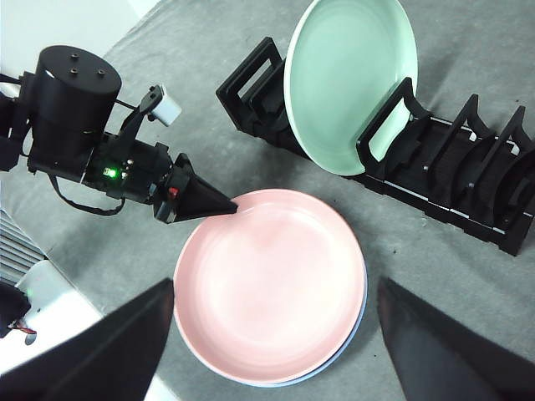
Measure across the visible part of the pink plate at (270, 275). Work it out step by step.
Real size ≈ 20.7 cm
Edge pixels: (267, 189), (272, 382)
Size in pixels = √((272 − 267)² + (382 − 189)²) = 193 px
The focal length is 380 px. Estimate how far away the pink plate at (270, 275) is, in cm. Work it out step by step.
Depth = focal length × real size / size in pixels = 380 × 20.7 / 193 = 40.8 cm
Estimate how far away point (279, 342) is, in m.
0.386
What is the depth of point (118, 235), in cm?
55.2
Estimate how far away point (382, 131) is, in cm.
46.2
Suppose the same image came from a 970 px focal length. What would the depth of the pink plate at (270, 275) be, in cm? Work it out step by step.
Depth = focal length × real size / size in pixels = 970 × 20.7 / 193 = 104.0 cm
